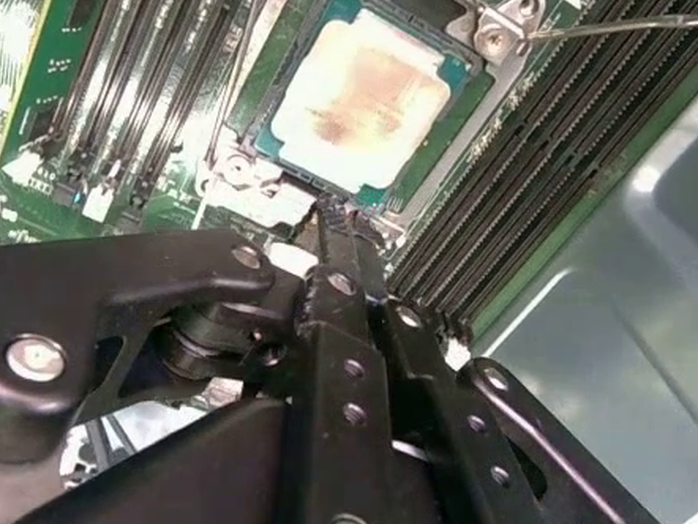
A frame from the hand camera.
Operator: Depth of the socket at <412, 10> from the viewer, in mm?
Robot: 180
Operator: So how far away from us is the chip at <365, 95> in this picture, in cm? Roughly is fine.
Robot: 19
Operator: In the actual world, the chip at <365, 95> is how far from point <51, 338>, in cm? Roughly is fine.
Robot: 13
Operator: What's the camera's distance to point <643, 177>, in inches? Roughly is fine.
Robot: 8
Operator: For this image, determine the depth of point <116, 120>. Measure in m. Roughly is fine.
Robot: 0.19
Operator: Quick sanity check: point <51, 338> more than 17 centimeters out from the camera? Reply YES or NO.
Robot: NO
